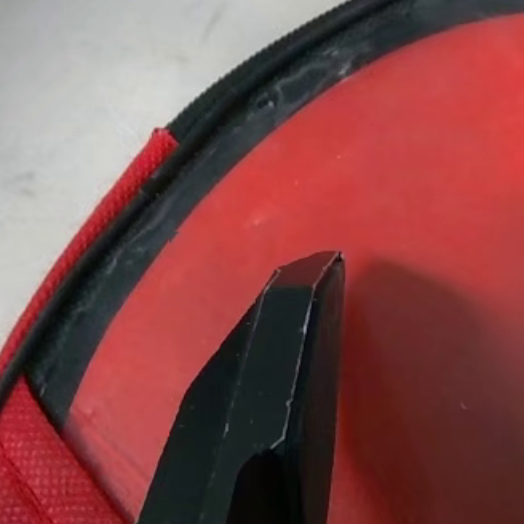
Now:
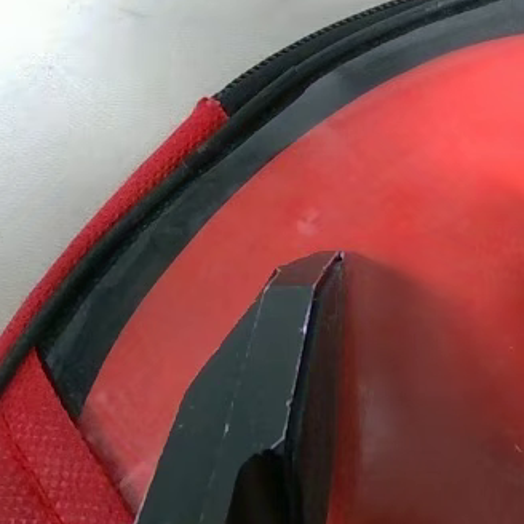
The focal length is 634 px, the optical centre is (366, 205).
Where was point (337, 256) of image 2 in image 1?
on the gripper
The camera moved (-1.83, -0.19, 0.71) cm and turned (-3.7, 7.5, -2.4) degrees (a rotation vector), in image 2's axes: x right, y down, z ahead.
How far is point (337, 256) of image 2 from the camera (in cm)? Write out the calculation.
Same point in image 1: it moves with the camera, so can't triangulate
Estimated depth ≈ 9.5 cm
